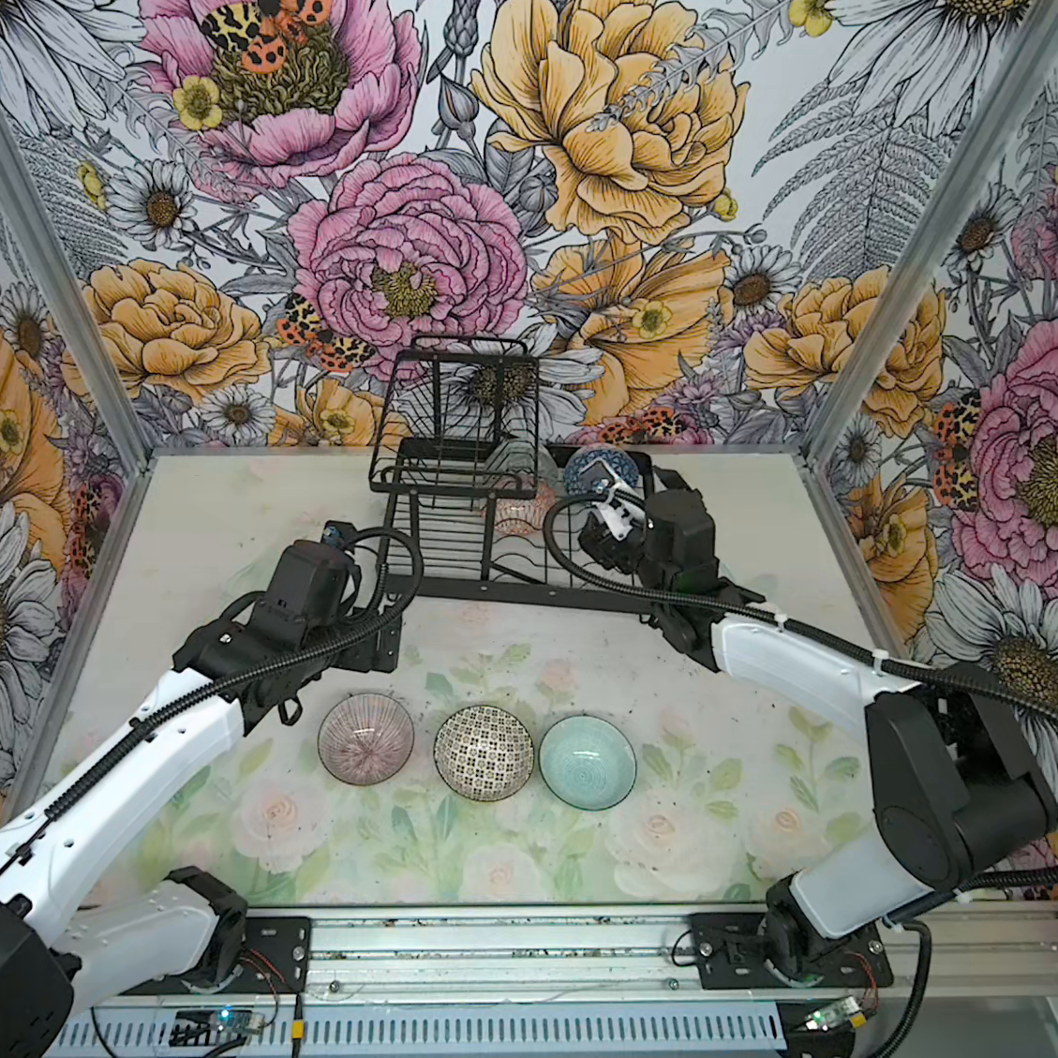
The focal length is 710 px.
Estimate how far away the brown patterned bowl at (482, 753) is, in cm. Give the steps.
Real span ≈ 12.2 cm
Edge pixels: (432, 753), (533, 753)
Apparent span = 533 − 432 = 101 px
Distance from the camera = focal length × real span ÷ apparent span = 710 × 12.2 ÷ 101 = 85.8 cm
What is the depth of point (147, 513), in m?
1.16
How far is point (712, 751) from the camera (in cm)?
89.9
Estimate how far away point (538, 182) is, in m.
0.93
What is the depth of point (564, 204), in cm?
95.1
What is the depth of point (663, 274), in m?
1.03
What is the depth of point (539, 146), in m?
0.90
